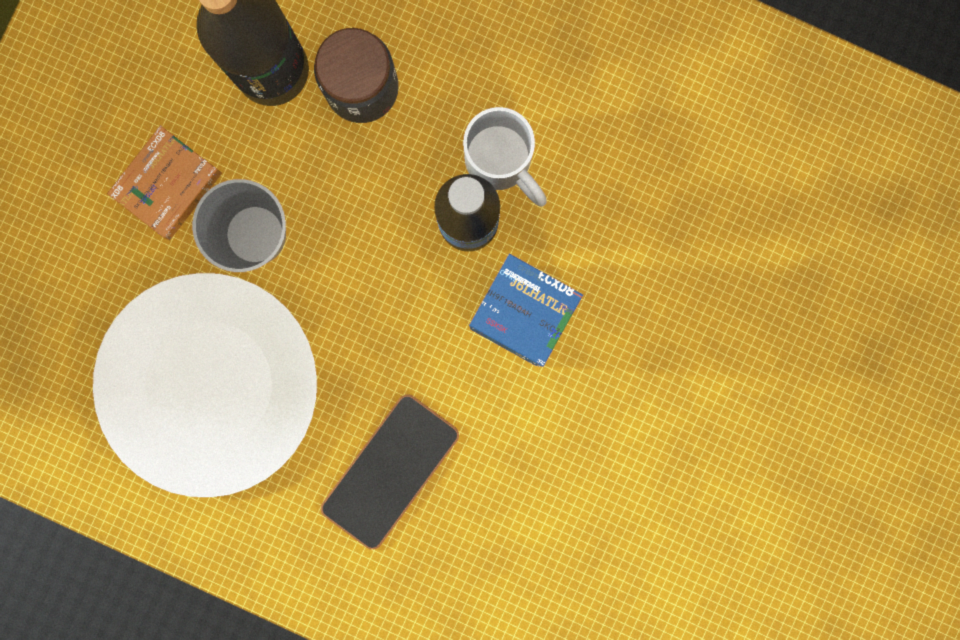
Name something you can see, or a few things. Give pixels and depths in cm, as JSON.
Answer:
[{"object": "phone", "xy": [389, 471], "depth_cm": 139.9}, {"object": "mug", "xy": [502, 151], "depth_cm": 141.2}]

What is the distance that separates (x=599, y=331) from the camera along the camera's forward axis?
1.411m

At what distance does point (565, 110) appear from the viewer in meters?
1.418

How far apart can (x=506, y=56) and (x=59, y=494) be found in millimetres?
627

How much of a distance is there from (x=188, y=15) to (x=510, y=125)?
0.345m

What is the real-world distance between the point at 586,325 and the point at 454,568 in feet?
0.905

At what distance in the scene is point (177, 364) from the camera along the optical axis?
140.6 centimetres

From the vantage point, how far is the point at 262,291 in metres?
1.390

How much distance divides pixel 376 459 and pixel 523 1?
48.3 cm

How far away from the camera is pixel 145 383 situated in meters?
1.406

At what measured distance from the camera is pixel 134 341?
1399mm

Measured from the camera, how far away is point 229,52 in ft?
3.977

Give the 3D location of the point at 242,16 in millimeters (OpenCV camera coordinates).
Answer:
(-197, -252, 1169)

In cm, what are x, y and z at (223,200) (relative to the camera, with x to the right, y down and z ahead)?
(-24.7, -11.5, 135.5)

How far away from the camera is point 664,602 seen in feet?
4.606
